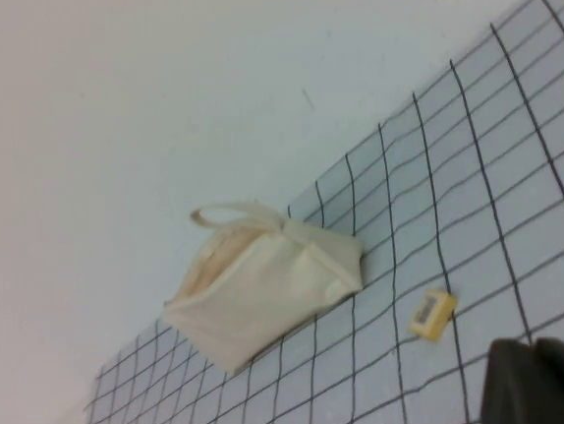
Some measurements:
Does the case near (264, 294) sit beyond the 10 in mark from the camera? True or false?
True.
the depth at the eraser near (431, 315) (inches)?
16.4 in.
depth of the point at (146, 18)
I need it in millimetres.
592 mm.
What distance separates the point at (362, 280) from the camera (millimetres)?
521 mm.
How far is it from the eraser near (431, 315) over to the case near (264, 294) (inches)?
6.2 in.
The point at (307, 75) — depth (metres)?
0.628 m.
